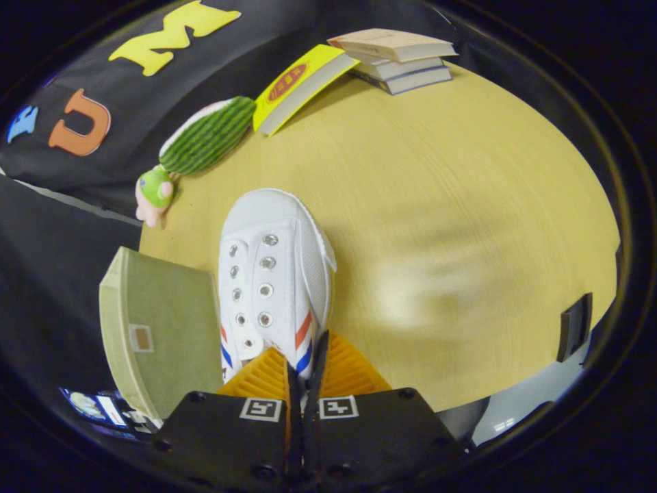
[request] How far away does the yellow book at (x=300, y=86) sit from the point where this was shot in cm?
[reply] 28.2 cm.
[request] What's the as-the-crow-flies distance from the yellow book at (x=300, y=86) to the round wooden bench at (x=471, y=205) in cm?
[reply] 33.0 cm.
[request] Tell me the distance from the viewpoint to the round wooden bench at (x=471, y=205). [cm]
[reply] 19.9 cm.
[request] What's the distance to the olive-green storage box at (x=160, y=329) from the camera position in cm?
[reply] 20.7 cm.
